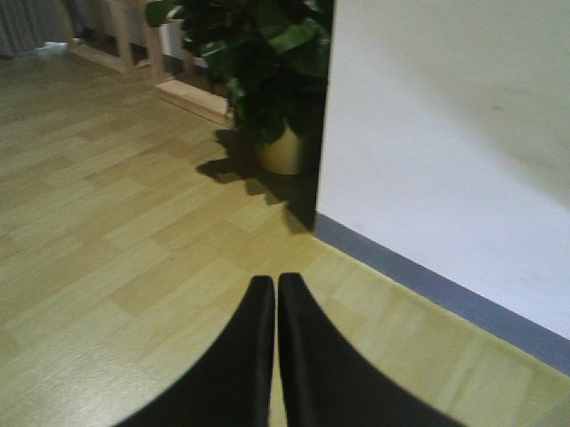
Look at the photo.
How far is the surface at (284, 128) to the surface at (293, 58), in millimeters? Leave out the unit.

347

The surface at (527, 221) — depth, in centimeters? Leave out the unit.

102.5

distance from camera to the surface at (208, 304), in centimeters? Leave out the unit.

128.2

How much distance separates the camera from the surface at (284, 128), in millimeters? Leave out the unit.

1606

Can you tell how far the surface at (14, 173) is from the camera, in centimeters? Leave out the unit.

182.3

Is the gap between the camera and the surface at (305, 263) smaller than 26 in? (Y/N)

N

